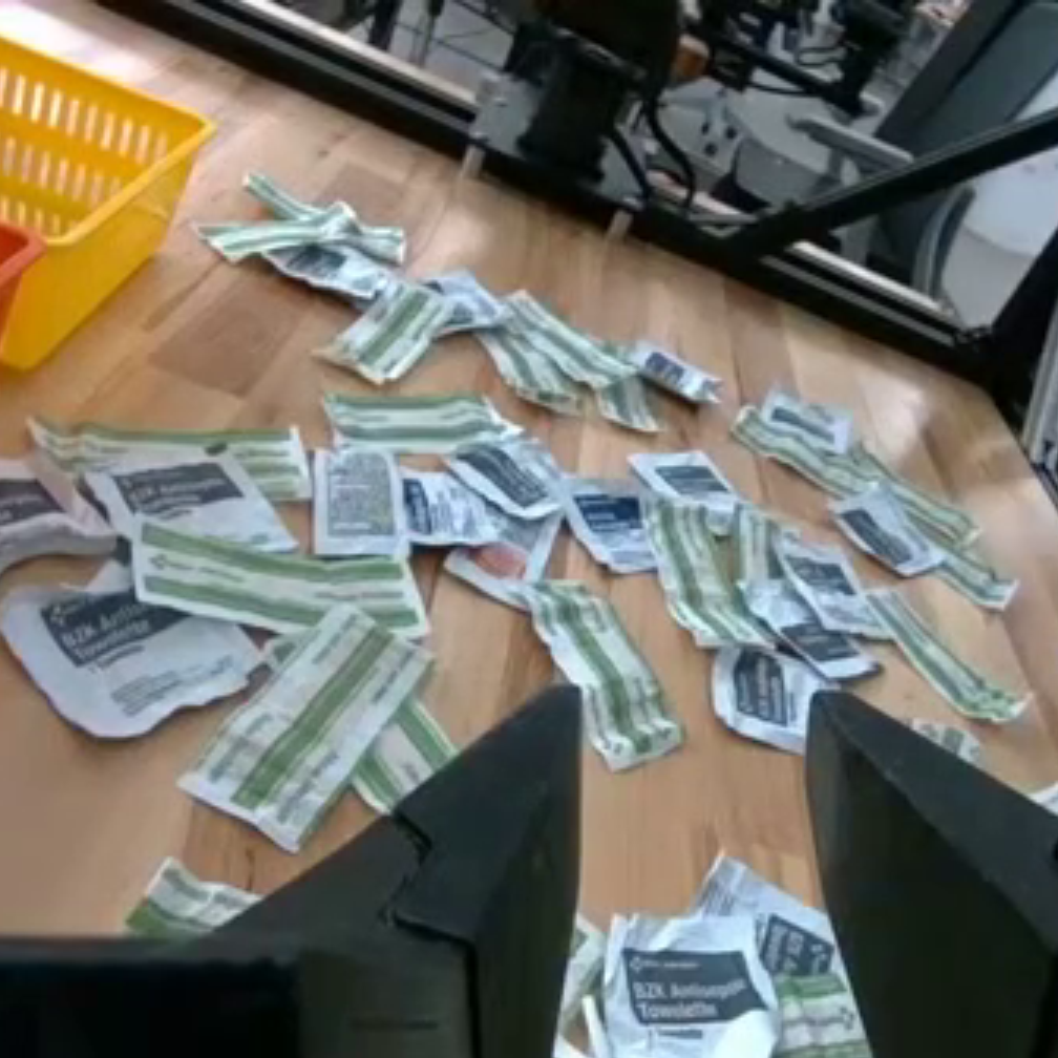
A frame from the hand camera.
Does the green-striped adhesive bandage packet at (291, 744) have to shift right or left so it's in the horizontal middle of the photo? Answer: right
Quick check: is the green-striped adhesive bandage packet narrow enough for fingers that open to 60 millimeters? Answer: yes
